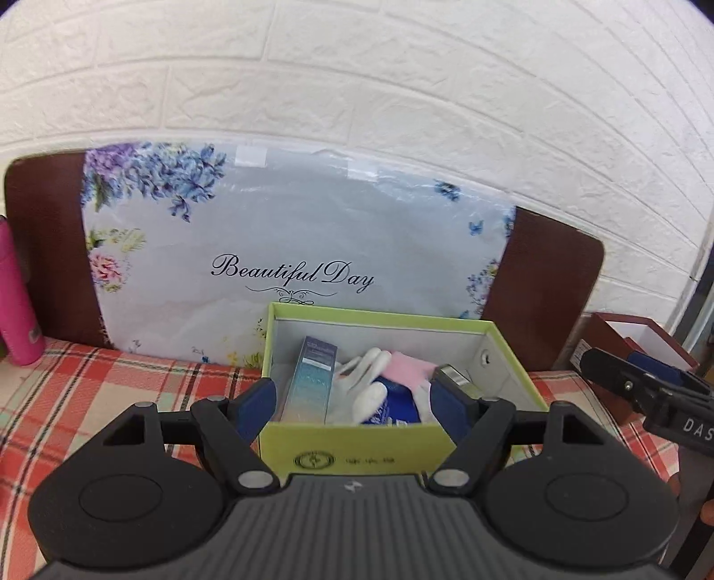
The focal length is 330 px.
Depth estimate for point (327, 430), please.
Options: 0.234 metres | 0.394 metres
0.234 metres
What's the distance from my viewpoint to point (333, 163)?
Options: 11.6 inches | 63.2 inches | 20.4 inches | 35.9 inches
11.6 inches
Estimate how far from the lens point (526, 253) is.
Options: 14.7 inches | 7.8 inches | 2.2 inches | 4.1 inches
14.7 inches
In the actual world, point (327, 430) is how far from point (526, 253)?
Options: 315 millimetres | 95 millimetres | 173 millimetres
315 millimetres
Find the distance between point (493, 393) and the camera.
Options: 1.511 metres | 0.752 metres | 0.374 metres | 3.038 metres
0.374 metres
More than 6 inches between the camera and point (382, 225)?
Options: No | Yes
Yes
